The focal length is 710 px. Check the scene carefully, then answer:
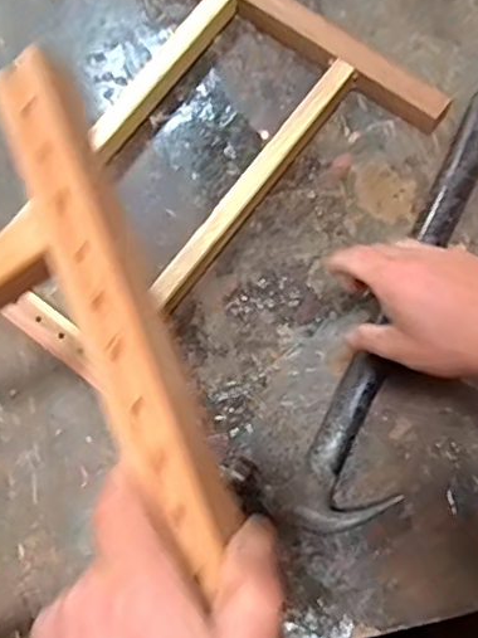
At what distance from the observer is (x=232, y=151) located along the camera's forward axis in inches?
26.09

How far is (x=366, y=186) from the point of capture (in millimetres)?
640

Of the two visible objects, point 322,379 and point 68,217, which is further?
point 322,379

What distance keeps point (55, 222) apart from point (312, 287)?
0.340m

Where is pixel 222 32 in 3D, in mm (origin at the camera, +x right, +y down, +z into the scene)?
(-15, -269, 687)

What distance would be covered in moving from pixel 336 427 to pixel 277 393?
2.50 inches

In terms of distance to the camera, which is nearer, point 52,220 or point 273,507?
point 52,220

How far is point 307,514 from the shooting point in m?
0.553

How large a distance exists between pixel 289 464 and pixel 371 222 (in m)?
0.226

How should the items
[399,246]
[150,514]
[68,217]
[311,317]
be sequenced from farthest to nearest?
[311,317], [399,246], [68,217], [150,514]

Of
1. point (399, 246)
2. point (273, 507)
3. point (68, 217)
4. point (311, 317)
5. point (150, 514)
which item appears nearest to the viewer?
point (150, 514)

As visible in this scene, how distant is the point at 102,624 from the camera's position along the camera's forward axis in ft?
0.819

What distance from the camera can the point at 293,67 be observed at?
67.4 centimetres

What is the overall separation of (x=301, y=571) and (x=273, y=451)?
0.321 ft

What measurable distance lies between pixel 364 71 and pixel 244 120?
115 mm

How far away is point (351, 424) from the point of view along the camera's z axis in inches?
22.24

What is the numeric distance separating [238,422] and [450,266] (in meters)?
0.232

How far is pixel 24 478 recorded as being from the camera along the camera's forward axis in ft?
1.967

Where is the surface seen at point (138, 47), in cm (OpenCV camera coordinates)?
(-9.4, -25.5, 69.0)

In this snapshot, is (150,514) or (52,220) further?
(52,220)

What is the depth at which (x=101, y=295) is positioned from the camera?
300 millimetres

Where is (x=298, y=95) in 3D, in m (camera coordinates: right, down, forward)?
(0.056, -0.205, 0.667)

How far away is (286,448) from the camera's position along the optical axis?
586mm
